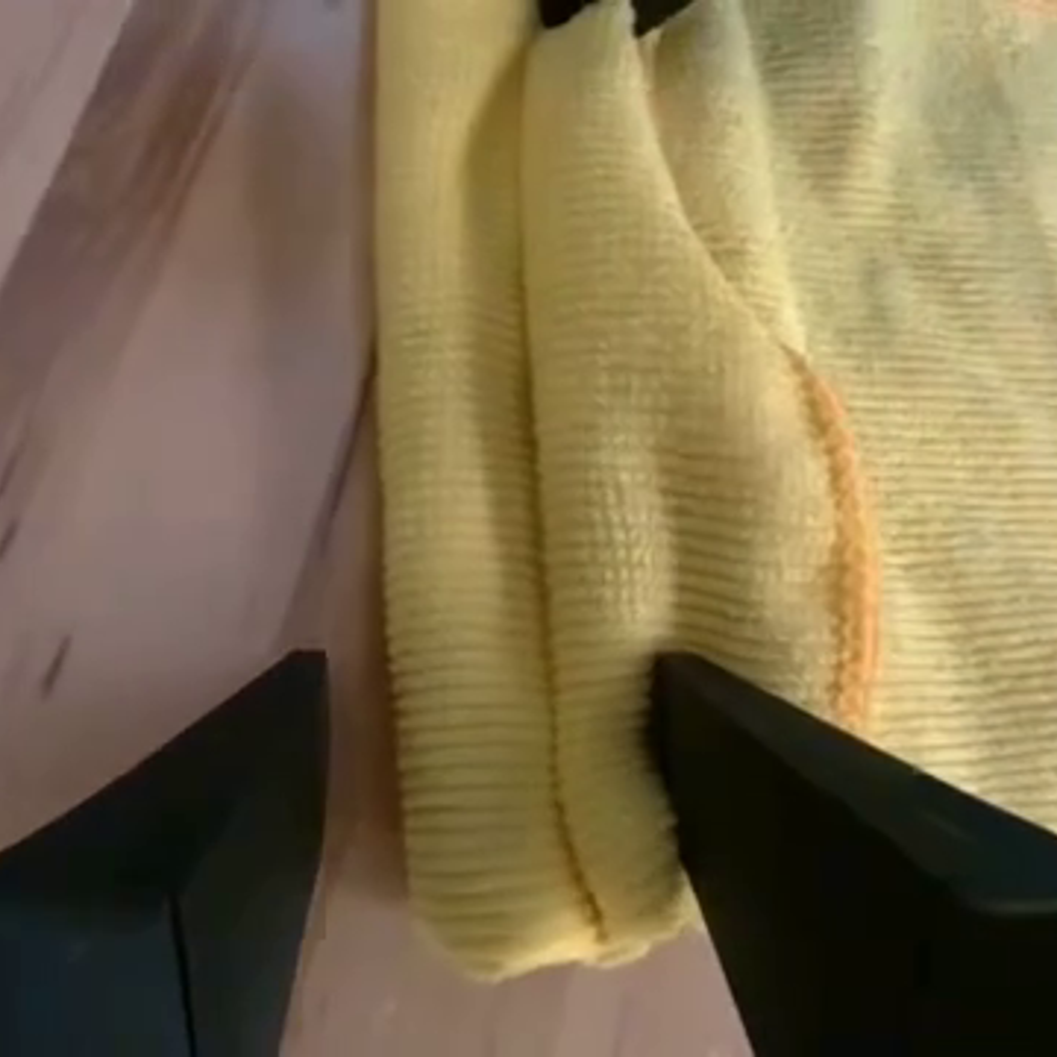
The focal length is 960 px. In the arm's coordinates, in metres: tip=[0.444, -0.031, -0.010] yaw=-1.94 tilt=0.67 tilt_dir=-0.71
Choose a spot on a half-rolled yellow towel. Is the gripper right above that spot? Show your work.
Half-rolled yellow towel: at (691, 529)
Where the gripper would land: (493, 694)
Error right in the image ≈ 0.021 m
Error up in the image ≈ 0.019 m
Image right, in the arm's axes = (cos(yaw), sin(yaw)) = (cos(-1.94), sin(-1.94)) = (-0.361, -0.933)
Image up, in the arm's axes = (-sin(yaw), cos(yaw)) = (0.933, -0.361)
Move = error right × image right + error up × image up = 0.021 × (-0.361, -0.933) + 0.019 × (0.933, -0.361) = (0.010, -0.026) m
Goal = tip + move = (0.444, -0.031) + (0.010, -0.026) = (0.454, -0.057) m
Distance to move = √(0.010² + (-0.026)²) = 0.028 m
Lined up (within 0.02 m)? 0.028 ≥ 0.02, so no
